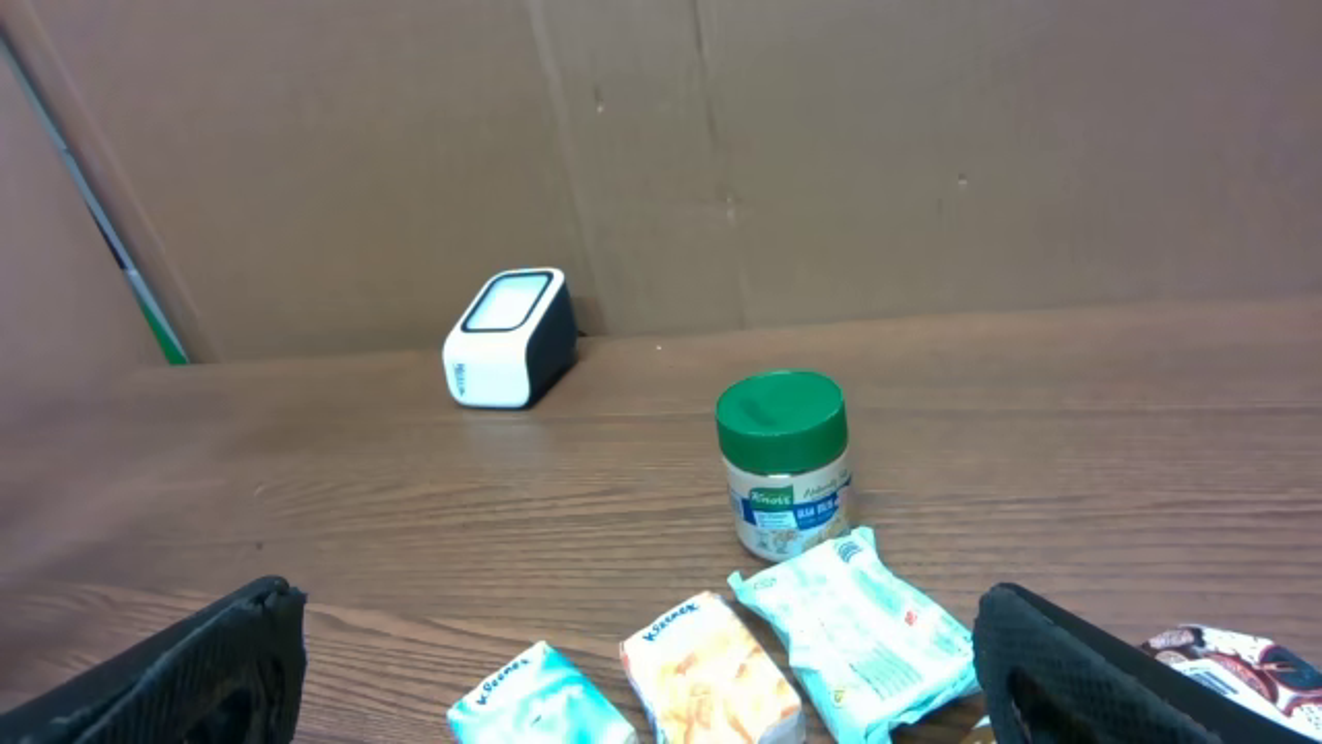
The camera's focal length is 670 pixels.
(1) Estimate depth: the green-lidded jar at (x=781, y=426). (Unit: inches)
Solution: 12.6
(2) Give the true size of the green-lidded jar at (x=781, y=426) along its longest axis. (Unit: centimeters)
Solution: 9.4
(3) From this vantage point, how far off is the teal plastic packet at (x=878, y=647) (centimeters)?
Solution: 26.5
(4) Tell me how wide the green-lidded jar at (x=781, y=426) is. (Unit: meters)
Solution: 0.057
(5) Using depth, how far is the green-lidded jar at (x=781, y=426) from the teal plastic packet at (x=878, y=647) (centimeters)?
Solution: 10.4
